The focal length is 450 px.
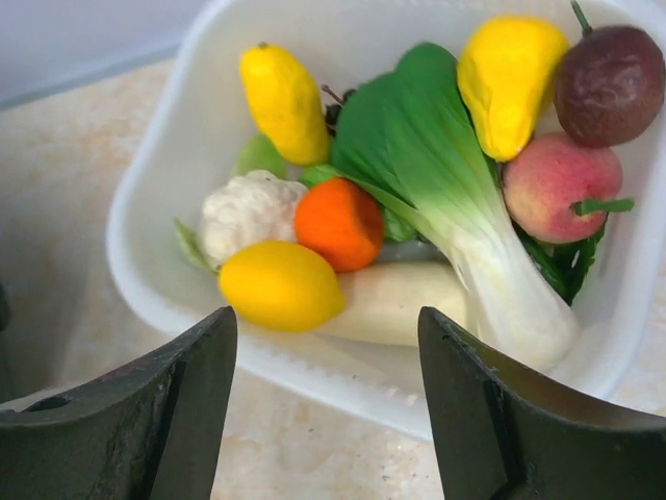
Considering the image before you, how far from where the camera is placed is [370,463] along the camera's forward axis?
0.37m

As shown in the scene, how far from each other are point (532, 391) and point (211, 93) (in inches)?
14.19

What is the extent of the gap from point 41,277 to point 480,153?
1.671 feet

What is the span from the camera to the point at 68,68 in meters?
0.61

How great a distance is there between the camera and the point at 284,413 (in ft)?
1.33

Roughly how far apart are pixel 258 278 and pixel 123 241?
4.11 inches

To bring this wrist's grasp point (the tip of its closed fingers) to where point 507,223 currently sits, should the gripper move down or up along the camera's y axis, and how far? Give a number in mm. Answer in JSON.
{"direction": "up", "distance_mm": 39}

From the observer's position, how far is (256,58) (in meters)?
0.37

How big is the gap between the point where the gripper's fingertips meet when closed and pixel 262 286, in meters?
0.16

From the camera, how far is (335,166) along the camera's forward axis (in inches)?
14.01

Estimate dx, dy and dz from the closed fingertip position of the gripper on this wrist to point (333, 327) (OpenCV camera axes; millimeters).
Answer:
(2, 37, 194)

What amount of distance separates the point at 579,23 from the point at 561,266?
0.15m

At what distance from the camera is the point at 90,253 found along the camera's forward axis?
1.699 ft

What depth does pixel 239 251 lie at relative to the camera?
31.8 cm

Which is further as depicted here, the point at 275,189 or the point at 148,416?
the point at 275,189

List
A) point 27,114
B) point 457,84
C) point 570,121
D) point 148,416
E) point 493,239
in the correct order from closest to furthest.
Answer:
point 148,416 < point 570,121 < point 493,239 < point 457,84 < point 27,114

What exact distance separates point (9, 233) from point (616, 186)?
0.65 meters

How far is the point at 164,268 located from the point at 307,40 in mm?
223

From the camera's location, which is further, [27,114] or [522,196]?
[27,114]

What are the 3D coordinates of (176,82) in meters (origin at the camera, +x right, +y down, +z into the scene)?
(-0.122, -0.130, 0.352)

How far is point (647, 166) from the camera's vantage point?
24.4 centimetres

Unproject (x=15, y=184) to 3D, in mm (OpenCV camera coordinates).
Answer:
(-412, -84, 584)

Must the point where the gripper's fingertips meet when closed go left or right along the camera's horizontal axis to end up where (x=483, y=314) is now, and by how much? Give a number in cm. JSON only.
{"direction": "right", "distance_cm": 9.5}

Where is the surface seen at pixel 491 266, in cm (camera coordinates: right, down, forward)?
(9.9, 1.0, 27.8)

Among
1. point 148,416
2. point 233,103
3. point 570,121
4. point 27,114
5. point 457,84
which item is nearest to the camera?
point 148,416

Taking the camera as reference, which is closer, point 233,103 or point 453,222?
point 453,222

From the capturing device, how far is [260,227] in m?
0.35
